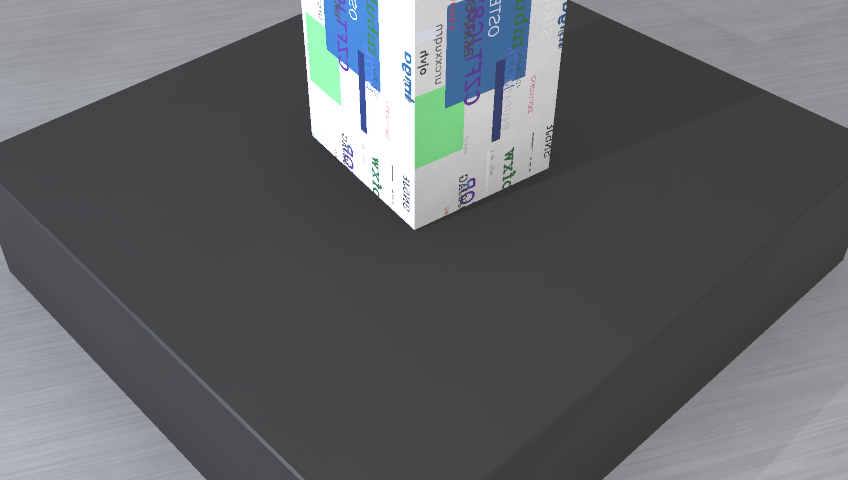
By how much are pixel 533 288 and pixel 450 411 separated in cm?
5.7

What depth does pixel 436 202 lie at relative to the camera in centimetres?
34.3

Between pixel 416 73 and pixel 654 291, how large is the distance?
0.337 feet

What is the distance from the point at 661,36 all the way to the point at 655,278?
0.271 metres

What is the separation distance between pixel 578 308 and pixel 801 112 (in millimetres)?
149

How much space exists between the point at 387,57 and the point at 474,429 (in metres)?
0.116

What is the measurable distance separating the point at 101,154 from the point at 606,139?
0.190m

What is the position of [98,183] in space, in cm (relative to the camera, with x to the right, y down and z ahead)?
(-11.7, -2.0, 36.4)

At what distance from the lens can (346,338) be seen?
30.8cm

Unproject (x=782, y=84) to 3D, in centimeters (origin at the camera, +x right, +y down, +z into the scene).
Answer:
(18.6, -8.1, 52.6)

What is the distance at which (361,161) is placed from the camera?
0.358 metres

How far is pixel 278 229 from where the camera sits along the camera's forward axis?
346 millimetres

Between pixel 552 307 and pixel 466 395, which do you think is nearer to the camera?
pixel 466 395

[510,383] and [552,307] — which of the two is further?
[552,307]

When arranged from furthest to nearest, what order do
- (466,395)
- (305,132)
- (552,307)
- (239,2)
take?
1. (239,2)
2. (305,132)
3. (552,307)
4. (466,395)

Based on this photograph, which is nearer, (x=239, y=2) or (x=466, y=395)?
(x=466, y=395)

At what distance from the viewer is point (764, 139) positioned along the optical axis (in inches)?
15.23

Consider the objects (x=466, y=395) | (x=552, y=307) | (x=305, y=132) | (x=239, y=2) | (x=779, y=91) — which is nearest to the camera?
(x=466, y=395)

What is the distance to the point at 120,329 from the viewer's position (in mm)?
332

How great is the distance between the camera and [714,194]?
1.186ft

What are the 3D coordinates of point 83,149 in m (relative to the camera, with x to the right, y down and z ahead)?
(-0.127, -0.034, 0.379)

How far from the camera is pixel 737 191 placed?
0.363 meters

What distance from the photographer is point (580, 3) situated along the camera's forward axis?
1.935 ft
